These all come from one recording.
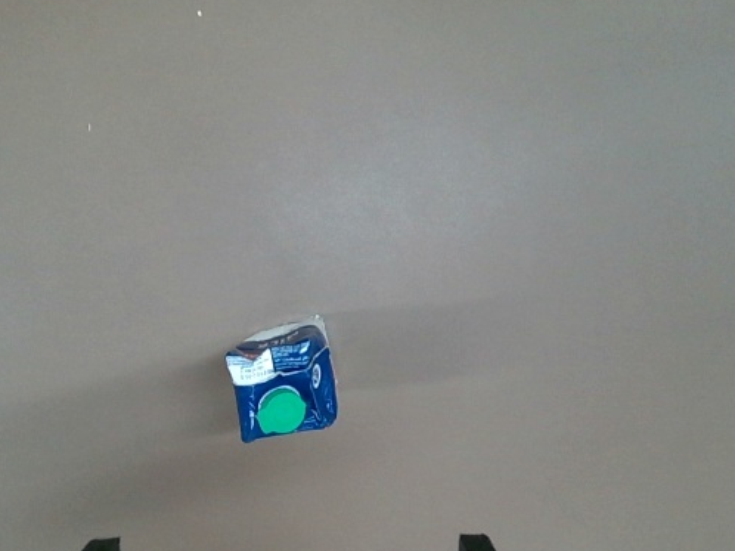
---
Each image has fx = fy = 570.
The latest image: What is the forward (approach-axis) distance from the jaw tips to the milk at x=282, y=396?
Estimated 239 mm.
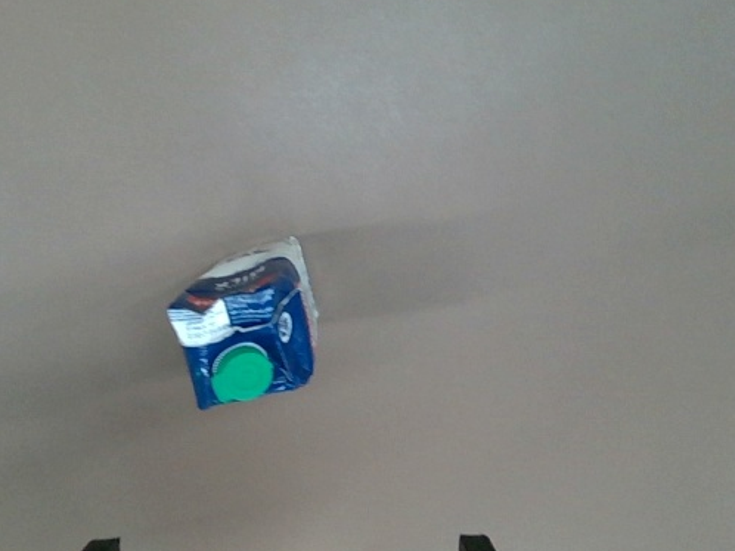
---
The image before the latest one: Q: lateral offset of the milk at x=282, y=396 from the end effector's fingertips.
Roughly 19 mm left for the milk at x=282, y=396.
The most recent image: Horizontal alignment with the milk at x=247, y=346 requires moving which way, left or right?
For the milk at x=247, y=346, it's left.
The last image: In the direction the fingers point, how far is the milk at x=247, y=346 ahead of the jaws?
165 mm from the fingertips.
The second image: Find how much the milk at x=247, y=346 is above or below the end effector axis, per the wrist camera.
You need 36 mm up.
